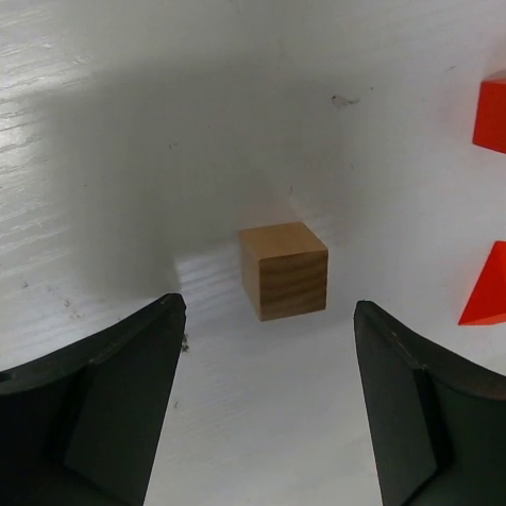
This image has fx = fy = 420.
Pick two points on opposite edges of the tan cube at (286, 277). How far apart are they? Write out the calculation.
Actual span ≈ 3.3 cm
Edges: (279, 224), (292, 315)
Span in the image = √((292 - 279)² + (315 - 224)²) = 92 px
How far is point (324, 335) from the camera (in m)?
0.19
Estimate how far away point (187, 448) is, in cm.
19.4
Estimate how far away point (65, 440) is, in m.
0.07
